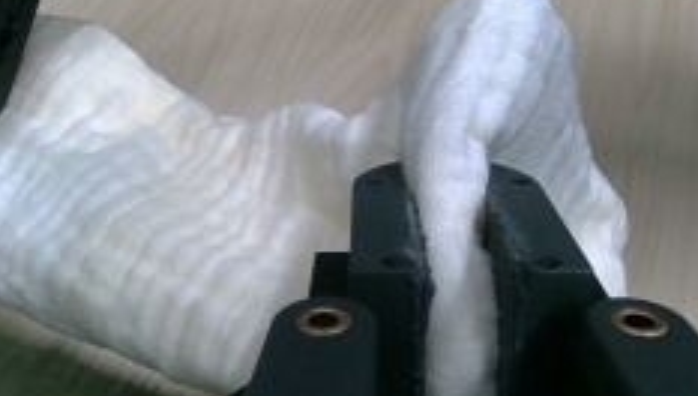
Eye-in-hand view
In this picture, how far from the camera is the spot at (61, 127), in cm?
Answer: I'd say 17.3 cm.
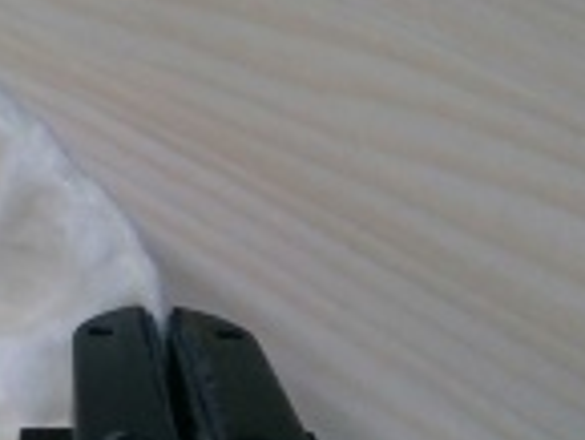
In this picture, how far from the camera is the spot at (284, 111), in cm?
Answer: I'd say 19.8 cm.
